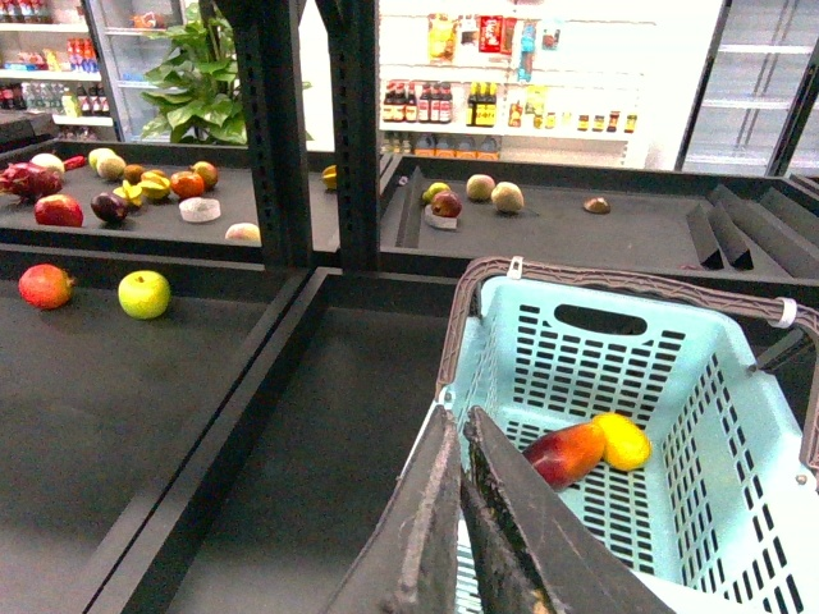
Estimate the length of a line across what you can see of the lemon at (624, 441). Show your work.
Real size ≈ 6.4 cm
Edge pixels: (617, 415), (631, 468)
Apparent size = √((631 − 617)² + (468 − 415)²) = 55 px
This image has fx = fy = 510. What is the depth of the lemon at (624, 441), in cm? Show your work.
Distance = focal length × real size ÷ apparent size = 510 × 6.4 ÷ 55 = 59.3 cm
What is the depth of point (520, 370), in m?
0.682
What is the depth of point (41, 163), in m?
1.521
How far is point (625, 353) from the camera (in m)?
0.626
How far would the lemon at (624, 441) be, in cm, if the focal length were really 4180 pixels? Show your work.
Distance = focal length × real size ÷ apparent size = 4180 × 6.4 ÷ 55 = 486.4 cm
